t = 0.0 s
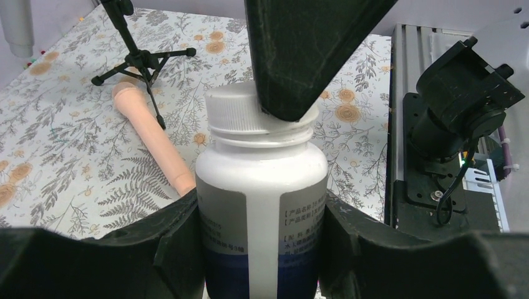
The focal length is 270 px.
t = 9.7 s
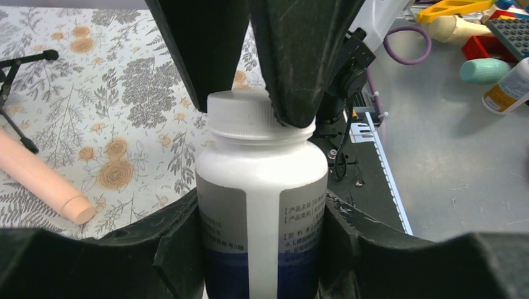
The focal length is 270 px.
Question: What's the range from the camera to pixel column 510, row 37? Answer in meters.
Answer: 0.46 m.

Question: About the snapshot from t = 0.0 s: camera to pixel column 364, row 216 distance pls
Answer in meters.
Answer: 0.09 m.

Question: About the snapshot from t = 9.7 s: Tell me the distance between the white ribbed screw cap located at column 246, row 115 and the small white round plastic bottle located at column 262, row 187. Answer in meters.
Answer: 0.02 m.

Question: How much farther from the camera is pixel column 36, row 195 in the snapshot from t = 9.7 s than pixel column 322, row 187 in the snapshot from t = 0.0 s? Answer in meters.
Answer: 0.24 m.

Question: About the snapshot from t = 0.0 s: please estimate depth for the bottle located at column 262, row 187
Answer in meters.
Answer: 0.08 m.

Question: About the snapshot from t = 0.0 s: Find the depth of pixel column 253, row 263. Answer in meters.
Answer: 0.09 m.

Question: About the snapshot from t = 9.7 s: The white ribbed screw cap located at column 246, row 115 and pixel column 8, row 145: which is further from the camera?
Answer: Pixel column 8, row 145.

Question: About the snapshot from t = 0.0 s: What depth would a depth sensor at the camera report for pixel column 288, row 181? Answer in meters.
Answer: 0.08 m.

